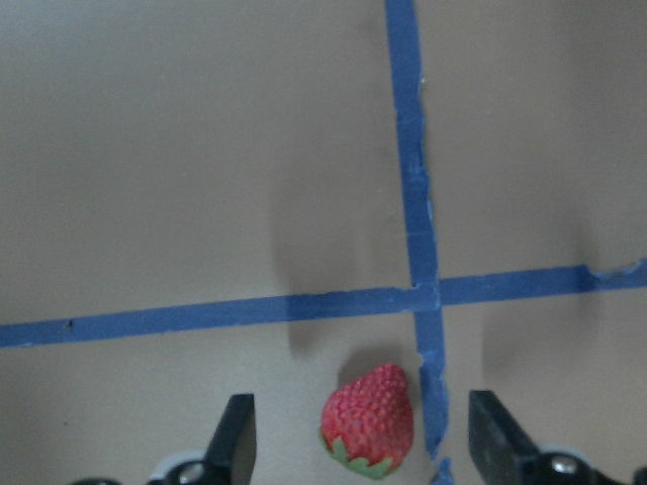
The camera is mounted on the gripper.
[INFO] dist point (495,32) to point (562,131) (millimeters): 38
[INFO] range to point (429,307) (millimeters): 166
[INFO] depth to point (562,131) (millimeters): 151
